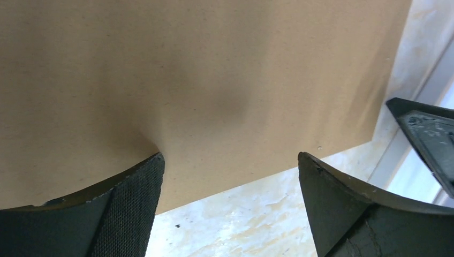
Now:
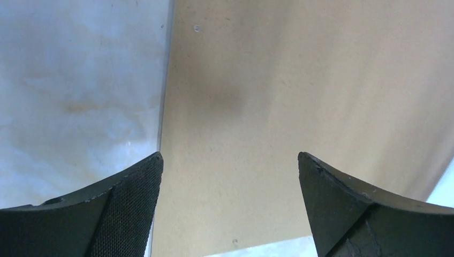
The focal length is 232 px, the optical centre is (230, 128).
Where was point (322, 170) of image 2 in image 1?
on the gripper
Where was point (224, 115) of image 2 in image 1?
[194, 101]
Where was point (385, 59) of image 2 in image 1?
[364, 58]
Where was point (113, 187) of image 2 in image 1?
on the gripper
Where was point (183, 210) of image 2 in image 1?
hidden
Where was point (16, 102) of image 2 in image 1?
out of view
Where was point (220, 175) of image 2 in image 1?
[186, 176]
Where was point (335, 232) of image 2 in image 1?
on the gripper
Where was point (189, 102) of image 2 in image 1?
[151, 80]
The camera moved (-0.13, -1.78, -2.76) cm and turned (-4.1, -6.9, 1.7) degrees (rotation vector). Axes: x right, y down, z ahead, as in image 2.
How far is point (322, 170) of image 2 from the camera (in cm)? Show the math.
Match in image 1: it moves with the camera, so can't triangulate
Estimated depth ≈ 11.1 cm
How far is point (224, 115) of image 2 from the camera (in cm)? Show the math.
Match in image 1: (194, 101)
Lens distortion: small
Corrected for the turn = (194, 101) rotated by (4.1, 6.9, -1.7) degrees = (221, 85)
Parallax in y = 85 − 115 = -30 px
Pixels from centre = 85 − 128 = -43 px
Depth = (focal length × move down − pixels from centre × move ahead) / parallax = (232 × (-1.78) − (-43) × (-2.76)) / (-30) = (-412.96 − 118.68) / (-30) = -531.64 / (-30) = 17.7 cm
